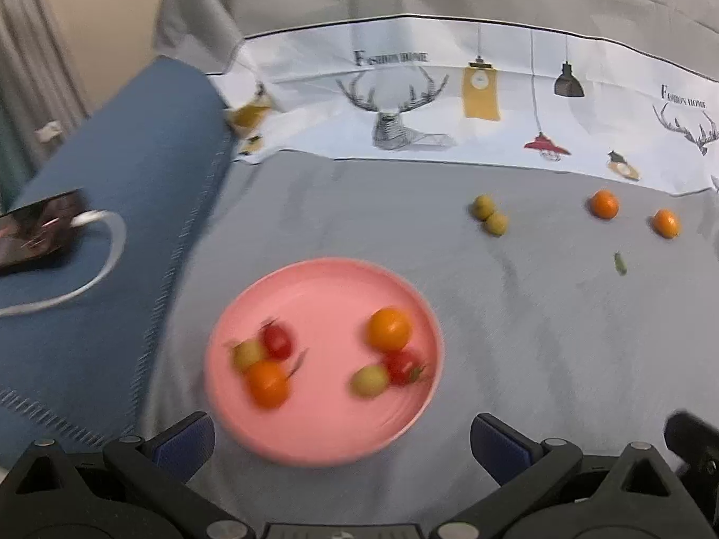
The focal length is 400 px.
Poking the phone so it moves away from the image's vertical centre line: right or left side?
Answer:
Right.
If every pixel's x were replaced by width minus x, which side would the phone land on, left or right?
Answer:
Right.
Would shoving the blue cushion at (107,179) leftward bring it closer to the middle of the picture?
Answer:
No.
